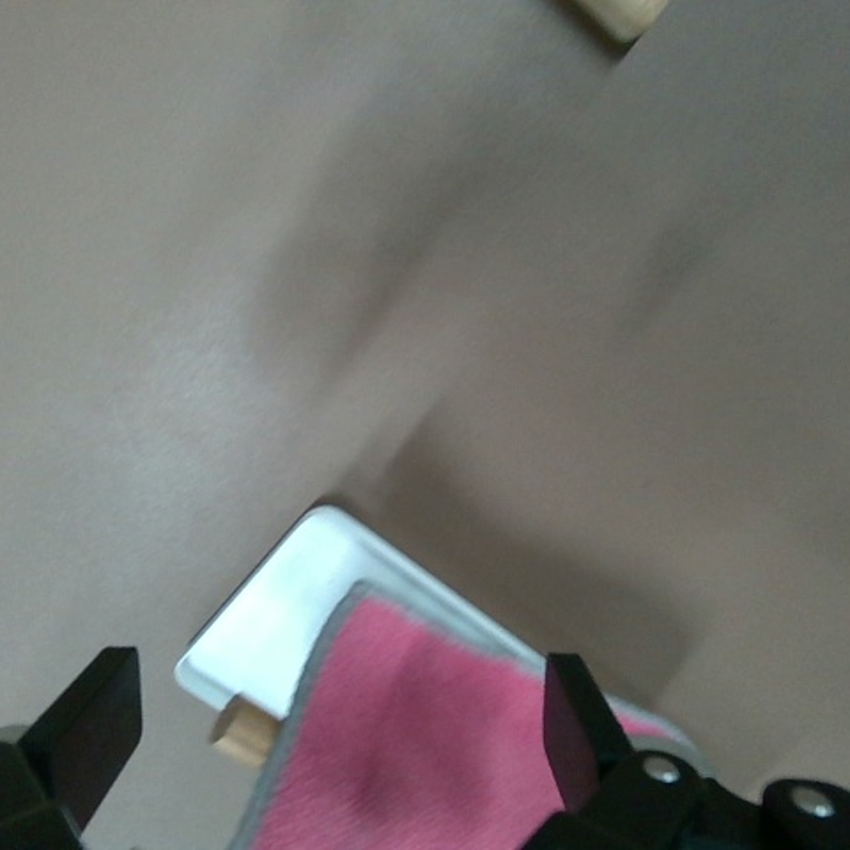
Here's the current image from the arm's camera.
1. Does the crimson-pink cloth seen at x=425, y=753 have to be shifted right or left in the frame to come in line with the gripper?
Left.
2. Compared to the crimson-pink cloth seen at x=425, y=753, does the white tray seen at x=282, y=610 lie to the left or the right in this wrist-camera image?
Left.
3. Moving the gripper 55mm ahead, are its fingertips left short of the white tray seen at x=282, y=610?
Yep.
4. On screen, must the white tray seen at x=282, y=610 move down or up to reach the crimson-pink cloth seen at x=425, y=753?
Down.
